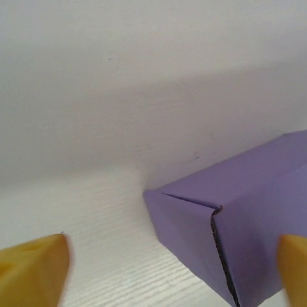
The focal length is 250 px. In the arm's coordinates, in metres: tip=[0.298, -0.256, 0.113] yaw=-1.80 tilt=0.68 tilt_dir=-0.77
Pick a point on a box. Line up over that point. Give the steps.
Box: at (277, 198)
Where the gripper would land: (127, 214)
Gap right in the image ≈ 0.040 m
Gap up in the image ≈ 0.017 m
Image right, in the arm's axes = (cos(yaw), sin(yaw)) = (cos(-1.80), sin(-1.80)) = (-0.227, -0.974)
Image up, in the arm's axes = (-sin(yaw), cos(yaw)) = (0.974, -0.227)
Move = gap right · image right + gap up · image up = 0.040 · (-0.227, -0.974) + 0.017 · (0.974, -0.227) = (0.007, -0.043) m
New position = tip + move = (0.298, -0.256) + (0.007, -0.043) = (0.305, -0.299) m
Distance to move = √(0.007² + (-0.043)²) = 0.044 m
Lined up before the move (within 0.02 m)? 0.044 ≥ 0.02, so no
